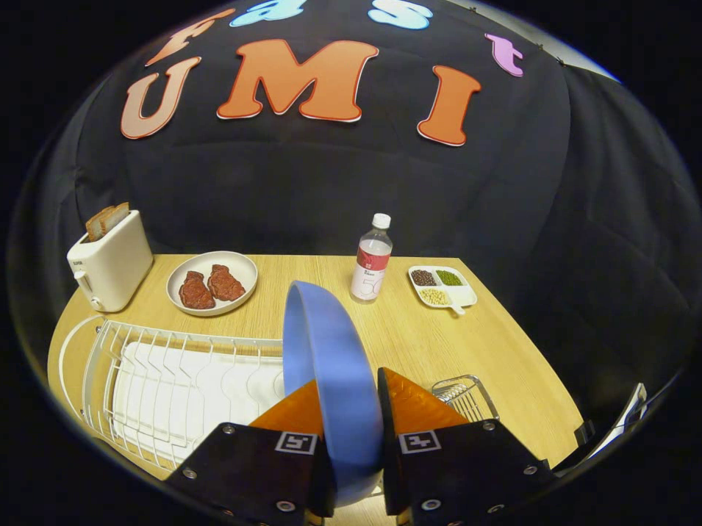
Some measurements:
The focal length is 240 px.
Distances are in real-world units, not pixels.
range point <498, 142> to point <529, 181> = 18.5 cm
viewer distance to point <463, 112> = 46.8 cm
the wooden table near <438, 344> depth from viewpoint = 37.7 cm
